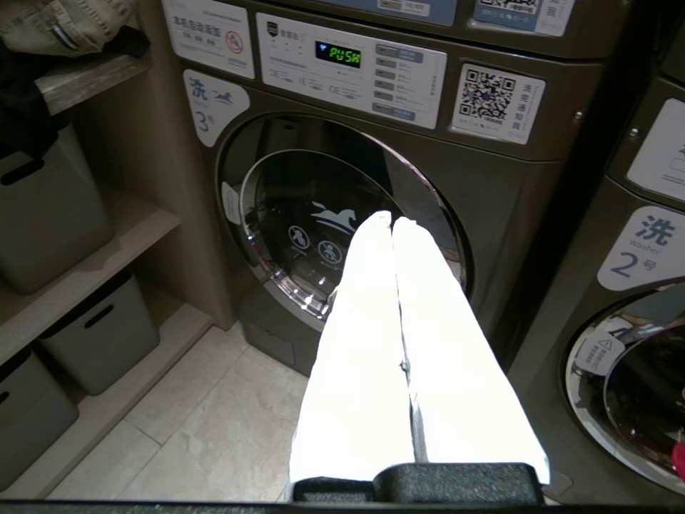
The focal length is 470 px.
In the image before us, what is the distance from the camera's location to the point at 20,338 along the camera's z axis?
3.065 ft

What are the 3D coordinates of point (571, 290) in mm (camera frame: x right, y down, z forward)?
(353, 52, 721)

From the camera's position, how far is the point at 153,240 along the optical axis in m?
1.13

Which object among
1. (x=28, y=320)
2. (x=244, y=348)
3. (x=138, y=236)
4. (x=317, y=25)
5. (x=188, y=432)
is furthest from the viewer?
(x=244, y=348)

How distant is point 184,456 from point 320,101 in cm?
97.7

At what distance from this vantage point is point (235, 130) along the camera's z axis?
844mm

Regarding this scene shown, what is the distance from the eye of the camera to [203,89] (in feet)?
2.70

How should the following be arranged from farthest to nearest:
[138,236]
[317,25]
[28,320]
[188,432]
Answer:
[188,432] > [138,236] > [28,320] > [317,25]

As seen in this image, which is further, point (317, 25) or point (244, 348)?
point (244, 348)

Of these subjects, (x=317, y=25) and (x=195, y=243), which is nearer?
(x=317, y=25)

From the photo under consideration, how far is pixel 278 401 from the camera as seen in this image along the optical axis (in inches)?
51.74

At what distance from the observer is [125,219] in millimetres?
1157

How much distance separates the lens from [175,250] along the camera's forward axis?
1.29m

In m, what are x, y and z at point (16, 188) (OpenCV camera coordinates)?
(-0.590, -0.124, 0.862)

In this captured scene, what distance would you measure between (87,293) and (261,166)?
48.8 cm

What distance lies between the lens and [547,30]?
1.670ft

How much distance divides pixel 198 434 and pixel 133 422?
7.30 inches

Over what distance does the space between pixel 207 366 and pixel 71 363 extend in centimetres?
36.8

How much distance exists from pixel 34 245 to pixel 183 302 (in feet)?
1.93

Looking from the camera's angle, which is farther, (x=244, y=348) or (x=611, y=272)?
(x=244, y=348)

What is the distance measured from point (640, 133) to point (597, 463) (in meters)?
0.70

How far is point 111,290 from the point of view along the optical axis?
1149 millimetres

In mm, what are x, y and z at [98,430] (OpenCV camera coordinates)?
(-633, 448, 1223)
